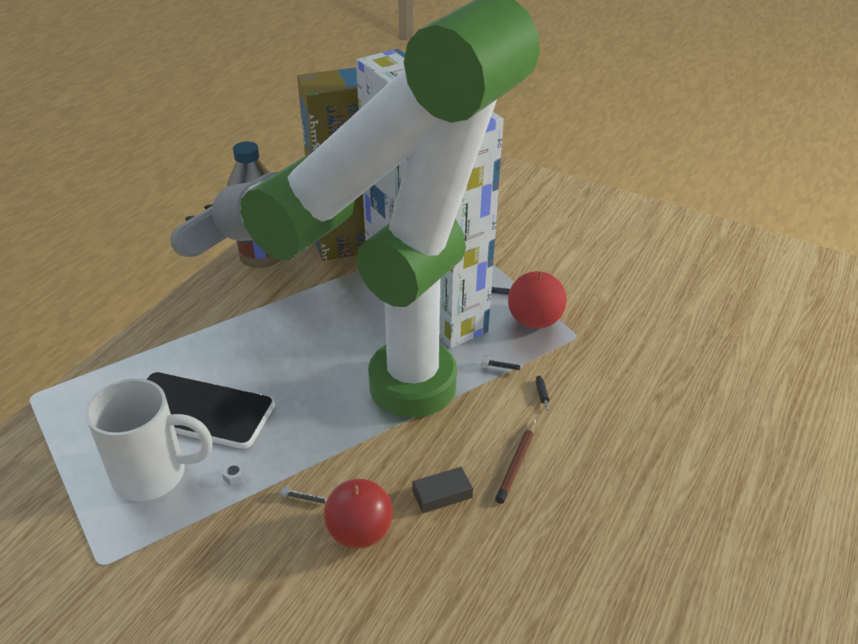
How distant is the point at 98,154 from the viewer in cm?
287.4

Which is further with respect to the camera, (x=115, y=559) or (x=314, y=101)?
(x=314, y=101)

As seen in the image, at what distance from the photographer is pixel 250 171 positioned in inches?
39.69

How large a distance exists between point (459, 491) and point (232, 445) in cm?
23.8

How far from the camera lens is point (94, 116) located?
307.8cm

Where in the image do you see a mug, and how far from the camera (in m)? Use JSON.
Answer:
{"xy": [145, 448], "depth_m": 0.762}

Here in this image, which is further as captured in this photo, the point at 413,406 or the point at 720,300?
the point at 720,300

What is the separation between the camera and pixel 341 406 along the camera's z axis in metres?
0.899

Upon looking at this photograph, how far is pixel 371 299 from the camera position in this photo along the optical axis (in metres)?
1.037

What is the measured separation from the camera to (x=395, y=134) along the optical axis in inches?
26.43

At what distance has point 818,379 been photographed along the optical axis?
36.94 inches

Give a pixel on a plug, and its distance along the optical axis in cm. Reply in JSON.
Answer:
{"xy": [542, 391], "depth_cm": 90.8}

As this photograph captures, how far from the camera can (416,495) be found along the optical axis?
80.3cm

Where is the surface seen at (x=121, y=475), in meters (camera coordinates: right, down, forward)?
(-0.287, 0.143, 0.779)

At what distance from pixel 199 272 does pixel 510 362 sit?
0.424 m

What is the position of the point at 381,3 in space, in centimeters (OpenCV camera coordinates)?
(-22.5, -150.6, 395.7)

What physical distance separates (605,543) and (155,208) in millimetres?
2185

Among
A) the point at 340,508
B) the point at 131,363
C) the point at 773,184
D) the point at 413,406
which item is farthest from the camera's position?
the point at 773,184

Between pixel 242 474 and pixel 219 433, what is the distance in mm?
61
